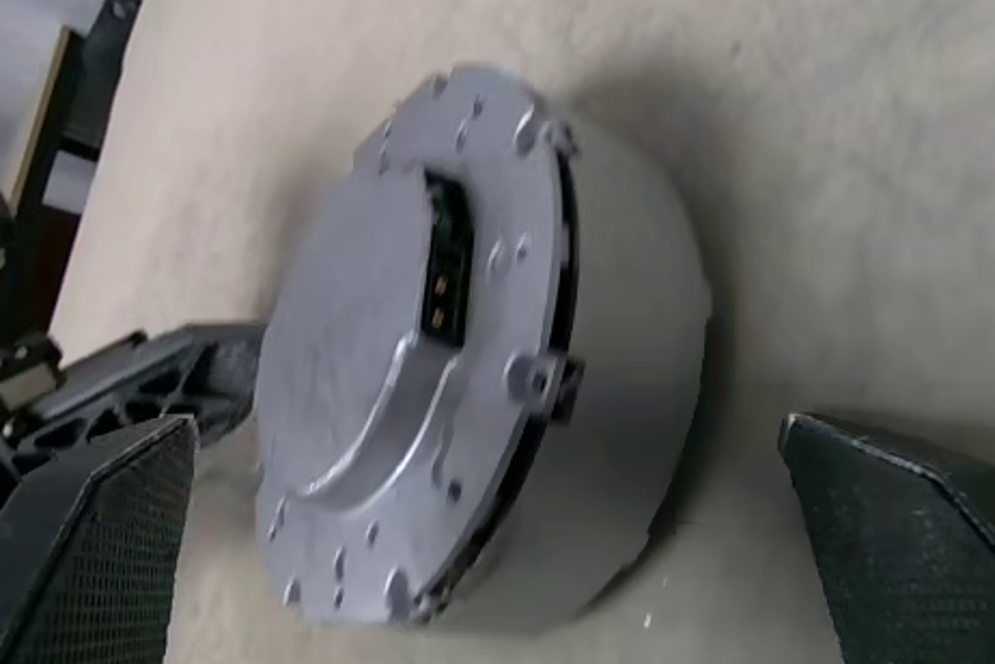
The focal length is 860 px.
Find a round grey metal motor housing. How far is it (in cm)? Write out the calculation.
Position in the image: (479, 376)
Edge pixels: (383, 621), (580, 119)
Span in pixels = sqrt((580 - 383)^2 + (621 - 119)^2) = 539 px
Actual span: about 7.0 cm
Depth = focal length * actual span / span in pixels = 860 * 7.0 / 539 = 11.2 cm
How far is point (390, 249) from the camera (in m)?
0.12
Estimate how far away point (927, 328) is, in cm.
9.5
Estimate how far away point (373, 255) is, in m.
0.13
